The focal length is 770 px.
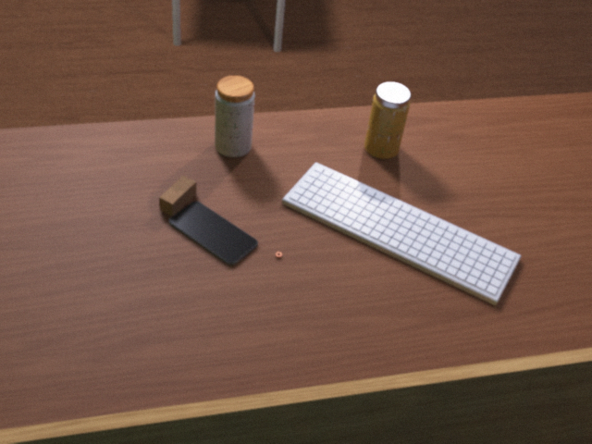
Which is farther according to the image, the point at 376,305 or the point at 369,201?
the point at 369,201

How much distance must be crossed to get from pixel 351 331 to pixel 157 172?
507 millimetres

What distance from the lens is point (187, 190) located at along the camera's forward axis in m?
1.427

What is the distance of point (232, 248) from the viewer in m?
1.370

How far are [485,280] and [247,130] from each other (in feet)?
1.749

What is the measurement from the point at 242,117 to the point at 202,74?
139.6 cm

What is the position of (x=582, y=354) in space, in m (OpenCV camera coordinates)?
(0.402, 0.186, 1.086)

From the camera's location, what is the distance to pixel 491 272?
1.373 metres

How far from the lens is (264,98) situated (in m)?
2.744

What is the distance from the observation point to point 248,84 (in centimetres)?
147.1

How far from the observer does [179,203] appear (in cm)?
142.3

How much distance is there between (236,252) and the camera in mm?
1365

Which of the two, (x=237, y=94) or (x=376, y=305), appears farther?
(x=237, y=94)

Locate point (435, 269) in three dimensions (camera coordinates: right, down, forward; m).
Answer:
(0.246, 0.084, 1.370)

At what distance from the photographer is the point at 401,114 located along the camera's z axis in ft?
4.935

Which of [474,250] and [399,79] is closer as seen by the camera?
[474,250]

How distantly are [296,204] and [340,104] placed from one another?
1.373m
